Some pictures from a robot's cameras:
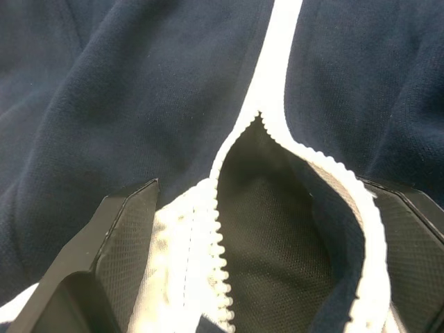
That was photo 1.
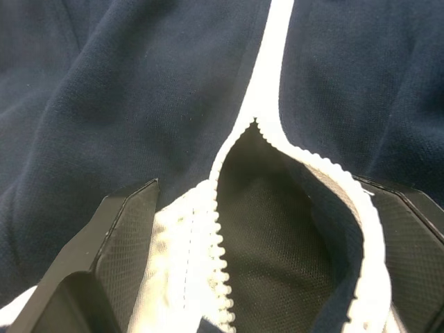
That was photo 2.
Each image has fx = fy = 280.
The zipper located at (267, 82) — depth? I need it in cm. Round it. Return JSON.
{"value_cm": 10}
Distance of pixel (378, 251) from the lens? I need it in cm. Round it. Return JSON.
{"value_cm": 6}
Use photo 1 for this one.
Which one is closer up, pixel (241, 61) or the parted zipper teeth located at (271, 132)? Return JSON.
{"value": "parted zipper teeth located at (271, 132)"}
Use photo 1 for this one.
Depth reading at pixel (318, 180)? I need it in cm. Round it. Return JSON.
{"value_cm": 7}
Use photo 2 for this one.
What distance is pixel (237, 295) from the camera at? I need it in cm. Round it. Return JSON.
{"value_cm": 8}
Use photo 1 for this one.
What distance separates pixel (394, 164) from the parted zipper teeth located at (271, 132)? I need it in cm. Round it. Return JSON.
{"value_cm": 4}
